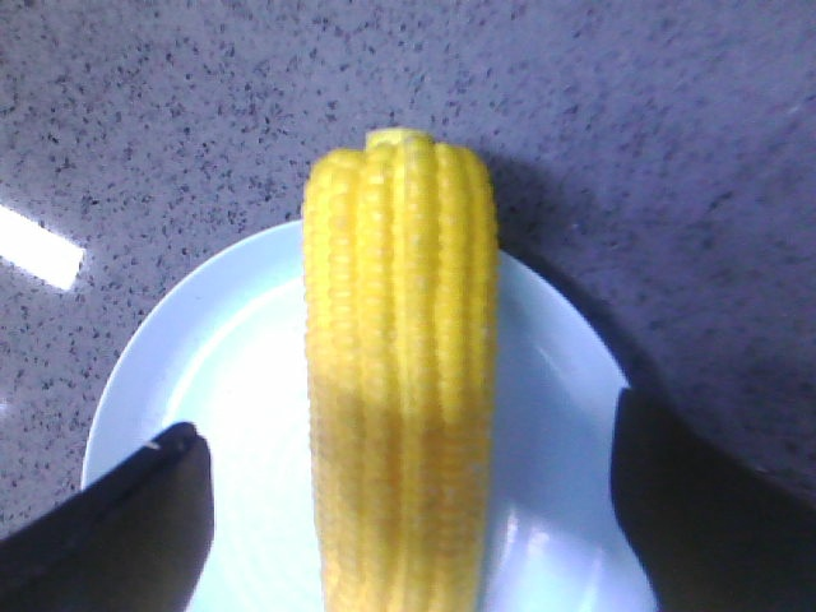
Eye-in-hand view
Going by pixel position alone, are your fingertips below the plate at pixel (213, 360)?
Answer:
Yes.
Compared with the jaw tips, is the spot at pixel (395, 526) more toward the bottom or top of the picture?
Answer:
Bottom.
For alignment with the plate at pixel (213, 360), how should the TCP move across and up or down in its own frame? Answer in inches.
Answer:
2.8 inches to the left, 1.2 inches down.
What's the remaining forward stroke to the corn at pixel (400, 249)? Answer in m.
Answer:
~0.044 metres.
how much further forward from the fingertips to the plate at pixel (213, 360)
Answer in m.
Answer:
~0.102 metres.
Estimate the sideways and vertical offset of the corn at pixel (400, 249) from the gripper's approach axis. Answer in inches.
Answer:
0.2 inches to the left, 1.1 inches up.
